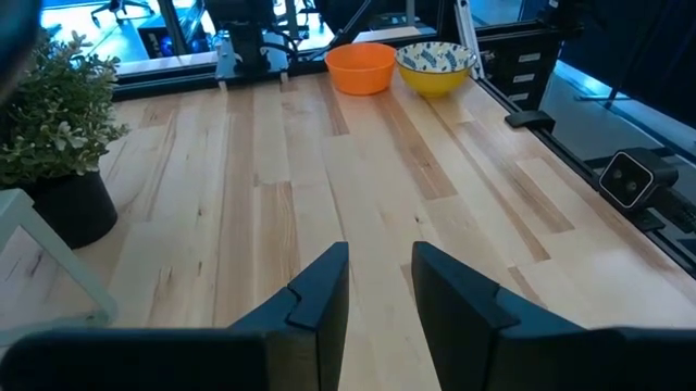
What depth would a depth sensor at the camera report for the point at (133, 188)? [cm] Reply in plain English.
Roughly 42.2 centimeters from the viewpoint.

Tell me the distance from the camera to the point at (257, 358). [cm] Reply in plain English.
Looks like 3.6 centimeters.

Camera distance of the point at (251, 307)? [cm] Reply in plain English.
Somewhere near 29.4 centimeters.

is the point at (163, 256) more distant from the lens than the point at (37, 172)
Yes

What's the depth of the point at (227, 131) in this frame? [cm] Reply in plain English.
Its depth is about 50.7 centimeters.

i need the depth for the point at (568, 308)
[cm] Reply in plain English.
It's about 27.6 centimeters away.

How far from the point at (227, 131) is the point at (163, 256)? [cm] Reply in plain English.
About 22.7 centimeters, straight-line.

